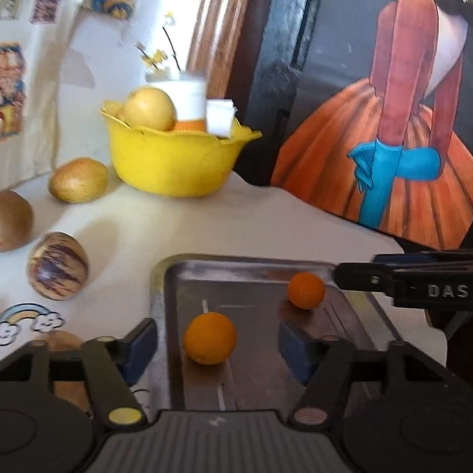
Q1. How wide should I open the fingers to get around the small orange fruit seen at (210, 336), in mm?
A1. 32 millimeters

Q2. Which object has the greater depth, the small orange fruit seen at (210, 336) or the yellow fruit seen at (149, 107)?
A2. the yellow fruit

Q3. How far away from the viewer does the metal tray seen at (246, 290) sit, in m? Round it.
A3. 0.28 meters

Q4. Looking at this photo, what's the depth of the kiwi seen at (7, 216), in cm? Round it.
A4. 23 centimeters

